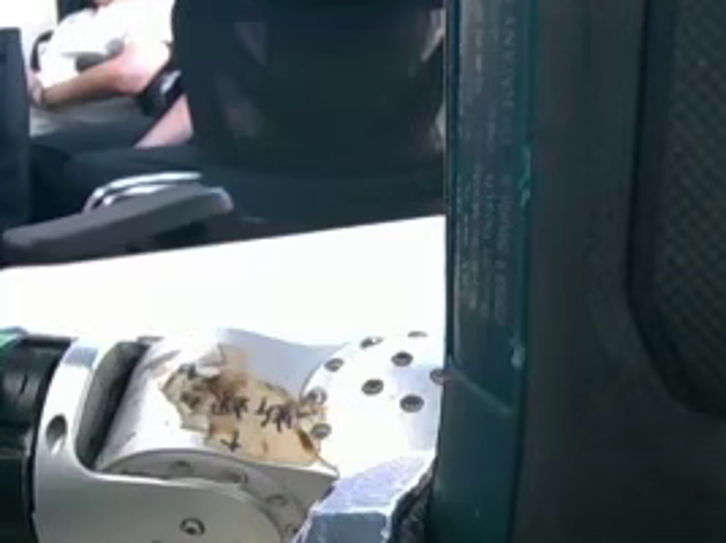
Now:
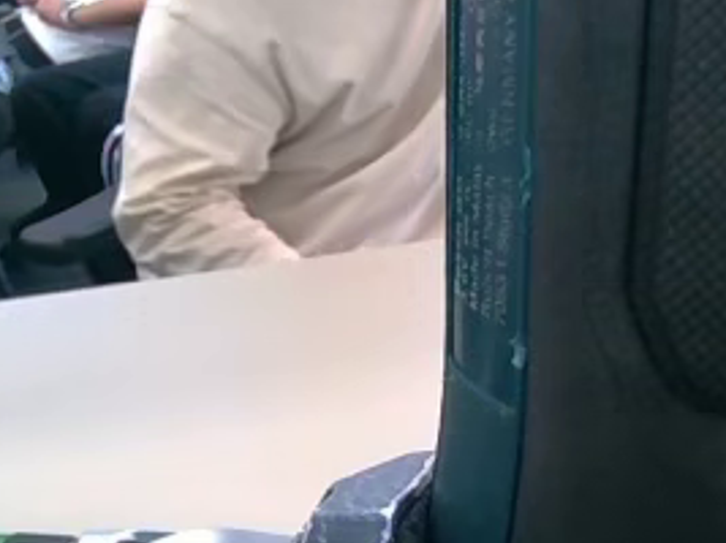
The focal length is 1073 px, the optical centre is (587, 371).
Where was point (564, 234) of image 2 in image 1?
on the gripper
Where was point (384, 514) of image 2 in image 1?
on the gripper
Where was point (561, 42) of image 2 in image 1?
on the gripper
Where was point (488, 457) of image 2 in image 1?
on the gripper
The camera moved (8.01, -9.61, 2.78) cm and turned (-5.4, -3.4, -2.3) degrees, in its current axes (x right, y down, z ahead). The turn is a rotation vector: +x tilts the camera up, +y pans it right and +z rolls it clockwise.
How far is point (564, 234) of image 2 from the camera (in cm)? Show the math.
Same point in image 1: it moves with the camera, so can't triangulate
Estimated depth ≈ 6.4 cm
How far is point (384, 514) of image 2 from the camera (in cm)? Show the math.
Same point in image 1: it moves with the camera, so can't triangulate
Estimated depth ≈ 8.0 cm
